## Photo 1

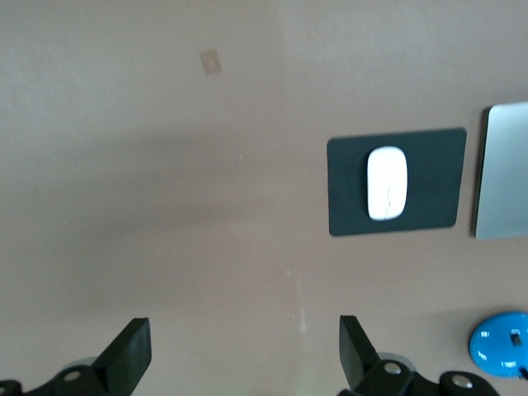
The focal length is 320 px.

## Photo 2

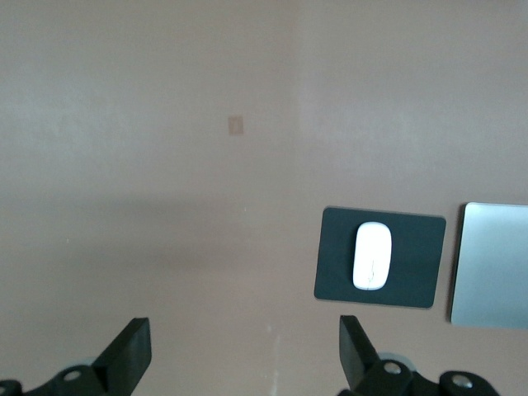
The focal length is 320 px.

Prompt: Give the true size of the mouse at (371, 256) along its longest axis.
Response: 11.7 cm.

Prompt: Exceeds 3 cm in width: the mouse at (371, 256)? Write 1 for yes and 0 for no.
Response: 1

